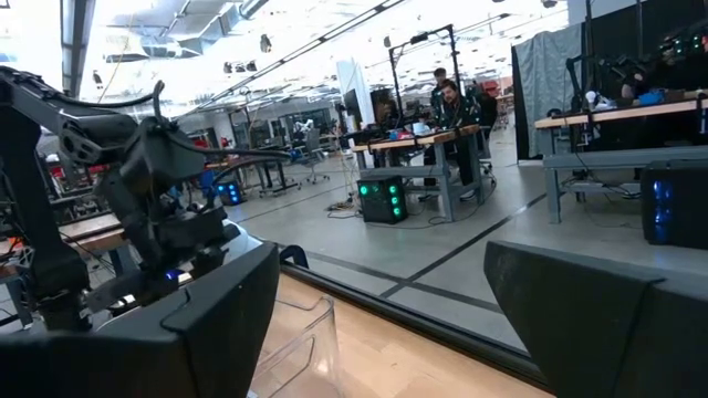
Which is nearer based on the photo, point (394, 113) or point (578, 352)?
point (578, 352)

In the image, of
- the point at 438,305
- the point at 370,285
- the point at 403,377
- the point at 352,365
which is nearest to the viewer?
the point at 403,377

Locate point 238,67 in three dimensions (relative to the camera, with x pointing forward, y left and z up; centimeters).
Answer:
(543.1, 172.9, 196.0)

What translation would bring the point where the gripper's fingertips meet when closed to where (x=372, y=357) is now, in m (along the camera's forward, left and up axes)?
(0.316, -0.013, -0.172)

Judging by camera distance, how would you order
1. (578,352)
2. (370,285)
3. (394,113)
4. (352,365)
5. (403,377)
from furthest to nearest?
1. (394,113)
2. (370,285)
3. (352,365)
4. (403,377)
5. (578,352)

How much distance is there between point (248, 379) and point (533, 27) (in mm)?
5957

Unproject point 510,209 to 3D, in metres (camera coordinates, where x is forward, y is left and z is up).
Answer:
(3.437, -1.515, -0.117)

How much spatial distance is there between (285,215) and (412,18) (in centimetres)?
329.5

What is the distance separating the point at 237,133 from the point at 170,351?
590.7 cm

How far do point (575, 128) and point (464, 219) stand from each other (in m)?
1.202

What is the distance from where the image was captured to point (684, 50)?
7.854 ft

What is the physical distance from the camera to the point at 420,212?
153.11 inches

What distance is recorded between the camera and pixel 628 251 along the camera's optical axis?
2.228 meters

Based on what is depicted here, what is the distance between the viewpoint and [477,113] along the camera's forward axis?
3.542 m

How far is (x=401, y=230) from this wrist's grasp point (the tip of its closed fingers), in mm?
3446

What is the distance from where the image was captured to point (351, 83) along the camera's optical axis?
474.5cm

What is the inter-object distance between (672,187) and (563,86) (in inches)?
121.86

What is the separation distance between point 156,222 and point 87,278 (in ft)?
1.107

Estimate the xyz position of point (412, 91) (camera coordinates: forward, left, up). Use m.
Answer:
(4.322, -0.716, 1.277)

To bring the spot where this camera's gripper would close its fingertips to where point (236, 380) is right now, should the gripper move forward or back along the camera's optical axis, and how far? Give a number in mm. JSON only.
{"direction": "back", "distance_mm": 33}

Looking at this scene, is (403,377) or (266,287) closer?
(266,287)

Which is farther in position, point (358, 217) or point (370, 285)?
point (358, 217)

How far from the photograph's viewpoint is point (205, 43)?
5.209 meters

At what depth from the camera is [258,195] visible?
629.6 cm

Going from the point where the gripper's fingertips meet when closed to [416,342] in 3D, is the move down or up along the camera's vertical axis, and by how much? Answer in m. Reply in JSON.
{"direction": "down", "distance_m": 0.157}

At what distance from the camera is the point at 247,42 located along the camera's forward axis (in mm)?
5372

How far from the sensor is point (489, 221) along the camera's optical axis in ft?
10.567
